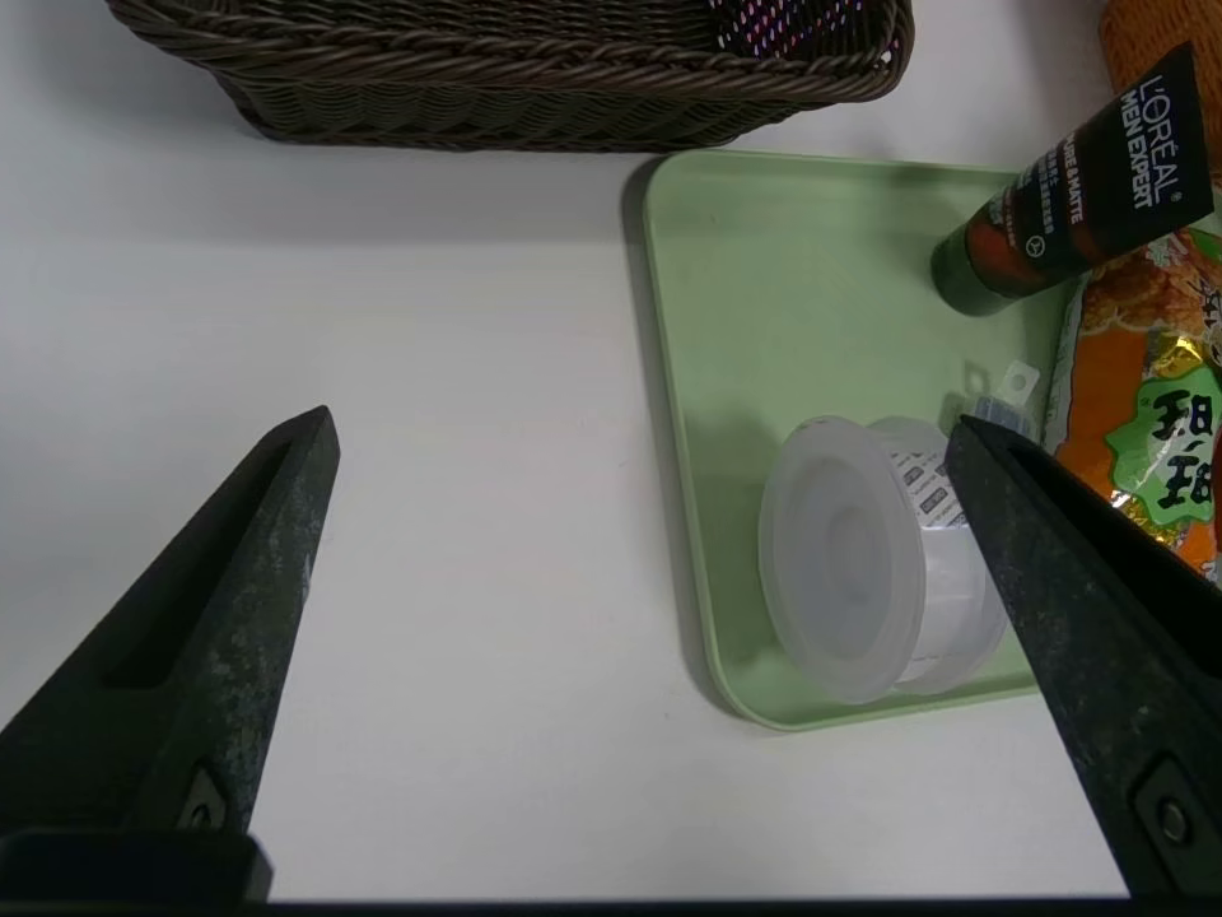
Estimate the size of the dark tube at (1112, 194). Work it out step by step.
True span ≈ 12.5 cm
Edges: (967, 313), (1200, 123)
Span in pixels = sqrt((1200 - 967)^2 + (313 - 123)^2) = 301 px
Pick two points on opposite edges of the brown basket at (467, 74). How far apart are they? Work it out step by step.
True span ≈ 25.2 cm
Edges: (215, 75), (900, 75)
Span in pixels = 900 - 215 = 685 px
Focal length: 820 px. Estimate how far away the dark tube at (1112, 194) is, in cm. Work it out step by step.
Distance from the camera = focal length * true span / span in pixels = 820 * 12.5 / 301 = 34.1 cm
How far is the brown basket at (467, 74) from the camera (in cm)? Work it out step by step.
Distance from the camera = focal length * true span / span in pixels = 820 * 25.2 / 685 = 30.2 cm
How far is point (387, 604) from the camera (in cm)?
31.8
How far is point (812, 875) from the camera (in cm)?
33.0
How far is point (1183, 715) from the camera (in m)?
0.075
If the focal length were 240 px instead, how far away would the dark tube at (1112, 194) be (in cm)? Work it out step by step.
Distance from the camera = focal length * true span / span in pixels = 240 * 12.5 / 301 = 10.0 cm
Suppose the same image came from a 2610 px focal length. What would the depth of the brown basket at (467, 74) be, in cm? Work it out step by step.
Distance from the camera = focal length * true span / span in pixels = 2610 * 25.2 / 685 = 96.0 cm
